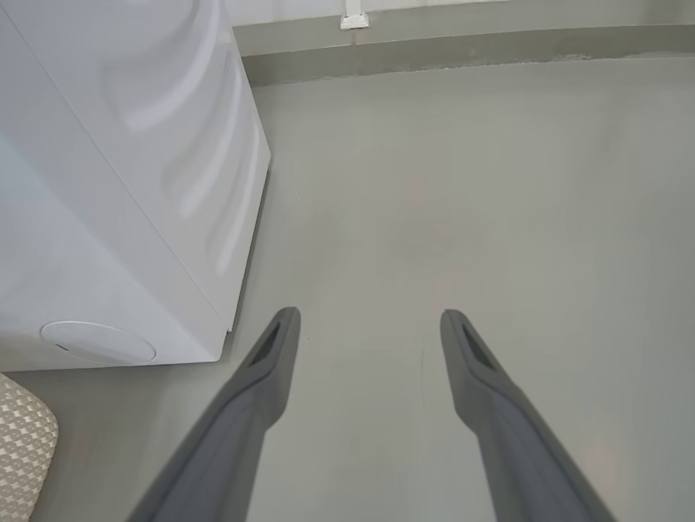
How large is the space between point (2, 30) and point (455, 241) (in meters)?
0.441

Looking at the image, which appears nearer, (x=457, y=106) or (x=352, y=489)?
(x=352, y=489)

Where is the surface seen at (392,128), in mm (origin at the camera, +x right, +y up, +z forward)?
(81, 240, 644)

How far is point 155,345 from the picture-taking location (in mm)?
358

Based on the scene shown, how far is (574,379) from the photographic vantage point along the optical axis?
13.31 inches

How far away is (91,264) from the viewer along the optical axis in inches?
10.04

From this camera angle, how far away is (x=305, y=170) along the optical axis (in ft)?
1.962

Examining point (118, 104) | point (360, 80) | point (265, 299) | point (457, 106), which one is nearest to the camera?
point (118, 104)

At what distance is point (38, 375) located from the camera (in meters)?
0.424

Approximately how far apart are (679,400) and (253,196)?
536 mm

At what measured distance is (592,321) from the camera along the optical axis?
1.218 ft

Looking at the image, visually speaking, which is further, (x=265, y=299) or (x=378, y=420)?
(x=265, y=299)

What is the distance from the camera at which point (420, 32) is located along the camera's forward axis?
0.737 meters

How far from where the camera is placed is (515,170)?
0.535 m

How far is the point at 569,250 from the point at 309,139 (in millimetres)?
461

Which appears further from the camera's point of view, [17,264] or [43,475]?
[43,475]

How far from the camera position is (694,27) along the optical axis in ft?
2.200

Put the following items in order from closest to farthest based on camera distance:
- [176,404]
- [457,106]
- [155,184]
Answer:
[155,184] → [176,404] → [457,106]

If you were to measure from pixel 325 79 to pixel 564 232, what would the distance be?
594 millimetres

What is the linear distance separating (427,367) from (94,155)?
335mm

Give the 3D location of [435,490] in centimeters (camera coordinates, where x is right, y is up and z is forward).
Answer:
(7.6, -19.8, 30.2)

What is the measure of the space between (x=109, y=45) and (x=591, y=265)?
0.512m

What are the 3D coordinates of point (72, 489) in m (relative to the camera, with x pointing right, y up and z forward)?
(-0.274, -0.227, 0.346)
